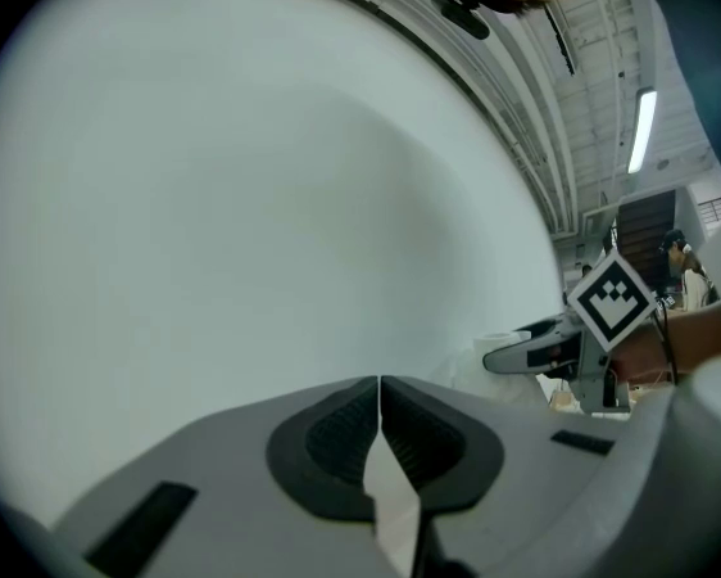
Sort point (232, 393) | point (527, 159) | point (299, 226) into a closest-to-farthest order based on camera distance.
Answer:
point (232, 393) → point (299, 226) → point (527, 159)

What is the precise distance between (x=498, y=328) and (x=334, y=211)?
41.6 centimetres

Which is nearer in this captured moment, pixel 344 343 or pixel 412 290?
pixel 344 343

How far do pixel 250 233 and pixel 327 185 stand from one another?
0.094m

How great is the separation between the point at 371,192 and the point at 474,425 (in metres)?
0.236

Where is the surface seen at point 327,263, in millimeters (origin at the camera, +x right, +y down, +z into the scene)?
(-30, -23, 176)

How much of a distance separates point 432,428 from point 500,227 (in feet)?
2.083

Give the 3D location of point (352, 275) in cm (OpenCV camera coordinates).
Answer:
(-0.8, -1.3, 18.8)

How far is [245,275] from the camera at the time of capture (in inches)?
5.42

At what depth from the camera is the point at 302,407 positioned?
0.237 ft

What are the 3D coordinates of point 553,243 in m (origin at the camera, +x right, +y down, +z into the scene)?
(3.208, -0.753, 2.301)

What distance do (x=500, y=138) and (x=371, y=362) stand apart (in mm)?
1852

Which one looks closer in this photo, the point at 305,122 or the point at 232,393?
the point at 232,393

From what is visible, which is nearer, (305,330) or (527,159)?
(305,330)

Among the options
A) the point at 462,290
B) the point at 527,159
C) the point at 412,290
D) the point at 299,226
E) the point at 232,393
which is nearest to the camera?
the point at 232,393

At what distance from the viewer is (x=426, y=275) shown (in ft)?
0.815

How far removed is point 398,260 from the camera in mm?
224

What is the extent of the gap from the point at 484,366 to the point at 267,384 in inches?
9.06

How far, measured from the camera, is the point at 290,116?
172 millimetres

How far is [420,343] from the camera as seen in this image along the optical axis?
0.731 ft

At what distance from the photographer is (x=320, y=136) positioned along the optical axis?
190 millimetres

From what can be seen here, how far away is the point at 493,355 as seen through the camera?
0.611ft

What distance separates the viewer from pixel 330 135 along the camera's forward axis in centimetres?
19.8
